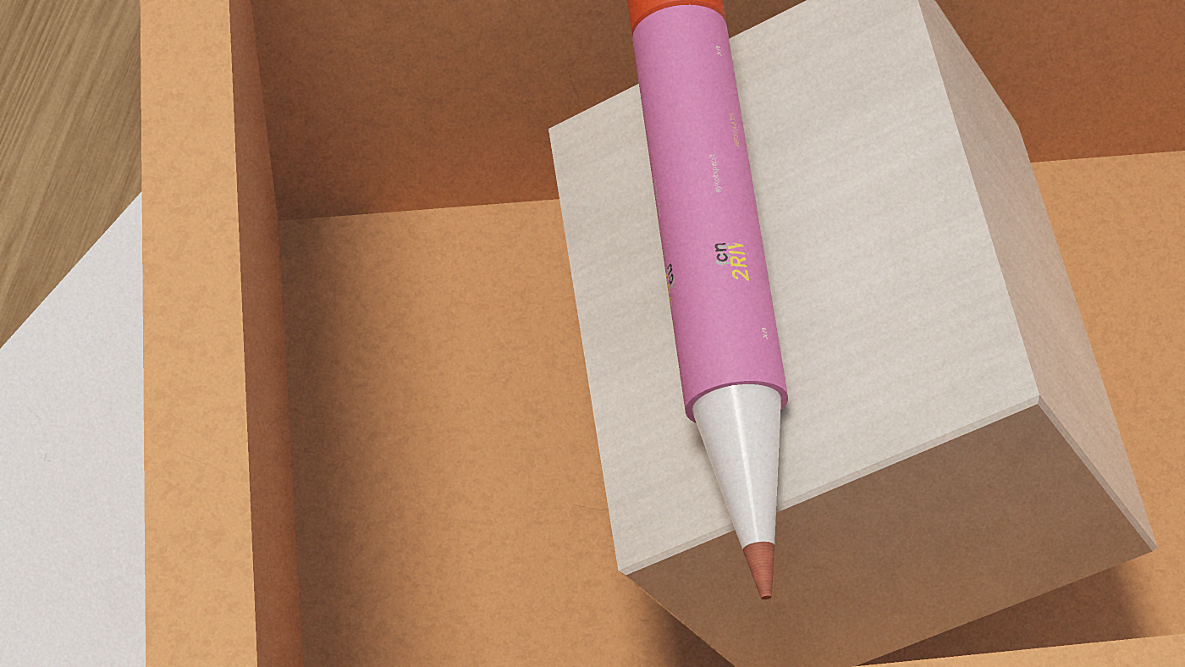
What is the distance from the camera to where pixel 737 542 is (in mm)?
344

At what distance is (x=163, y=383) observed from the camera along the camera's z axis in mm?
278

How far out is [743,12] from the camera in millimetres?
419

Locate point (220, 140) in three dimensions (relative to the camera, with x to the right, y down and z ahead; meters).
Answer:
(-0.050, -0.026, 0.303)

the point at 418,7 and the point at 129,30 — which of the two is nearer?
the point at 418,7

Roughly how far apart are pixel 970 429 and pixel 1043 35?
0.13m

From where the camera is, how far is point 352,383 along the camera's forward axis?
1.392 ft

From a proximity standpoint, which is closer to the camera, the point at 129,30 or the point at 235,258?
the point at 235,258

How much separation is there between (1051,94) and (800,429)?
0.14 metres

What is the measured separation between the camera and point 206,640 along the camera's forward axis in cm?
25.6

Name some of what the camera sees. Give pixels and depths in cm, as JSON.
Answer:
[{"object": "box", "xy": [884, 346], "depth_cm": 34.3}]

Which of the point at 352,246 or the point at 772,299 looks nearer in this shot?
the point at 772,299

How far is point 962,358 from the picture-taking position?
0.33 meters

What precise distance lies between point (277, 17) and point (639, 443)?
0.357ft

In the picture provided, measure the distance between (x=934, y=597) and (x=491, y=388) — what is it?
3.95 inches

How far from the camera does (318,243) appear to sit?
445mm

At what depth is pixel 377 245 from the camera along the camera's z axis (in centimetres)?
44.5

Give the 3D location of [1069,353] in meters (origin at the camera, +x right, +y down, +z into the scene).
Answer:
(0.077, 0.003, 0.364)
